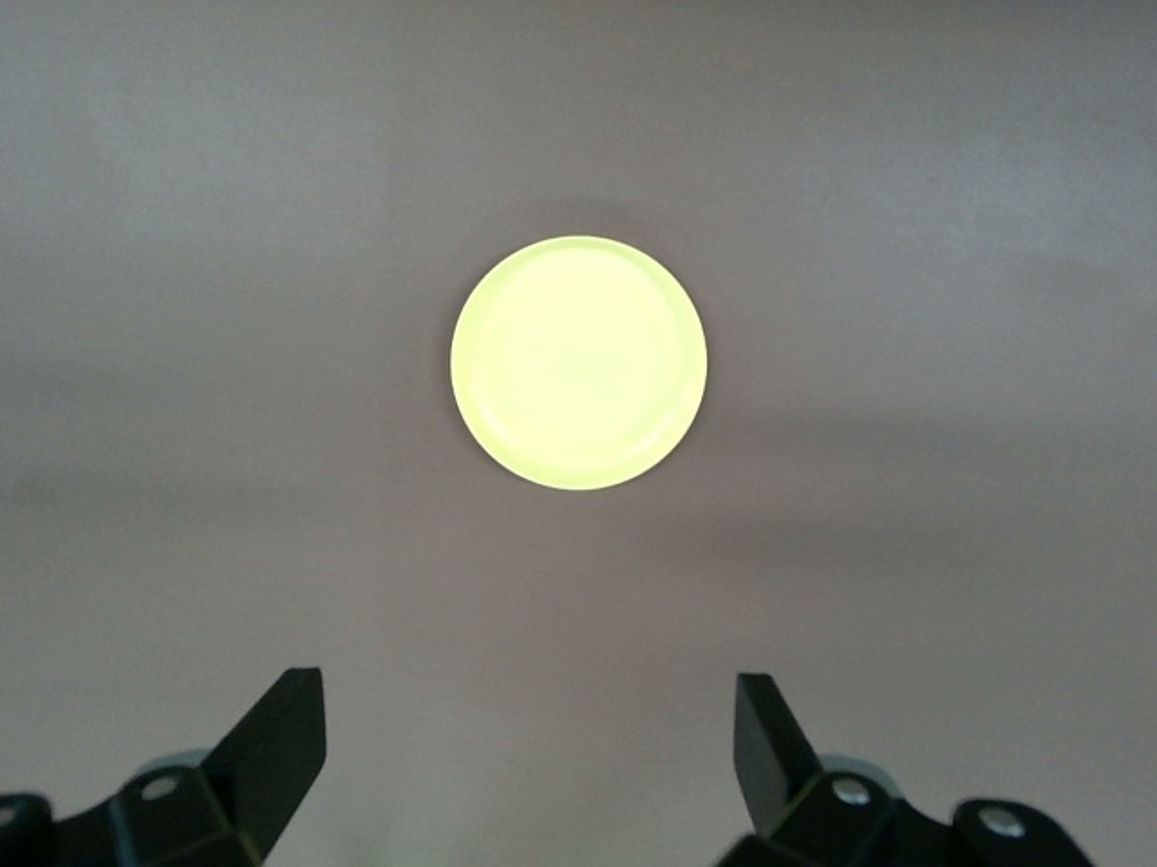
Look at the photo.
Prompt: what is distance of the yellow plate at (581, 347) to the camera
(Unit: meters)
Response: Estimated at 0.516m.

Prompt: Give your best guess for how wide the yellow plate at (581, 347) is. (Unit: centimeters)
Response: Around 18.5cm across.

